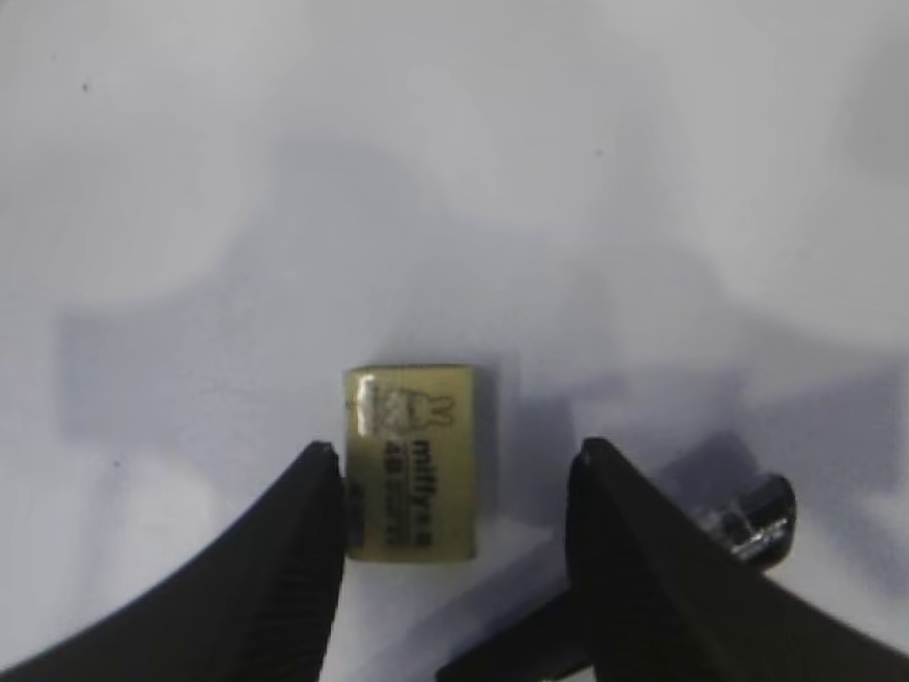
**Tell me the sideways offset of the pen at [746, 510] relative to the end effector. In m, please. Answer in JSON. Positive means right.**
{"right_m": 0.048}

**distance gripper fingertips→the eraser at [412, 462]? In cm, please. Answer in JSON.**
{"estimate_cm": 1.0}

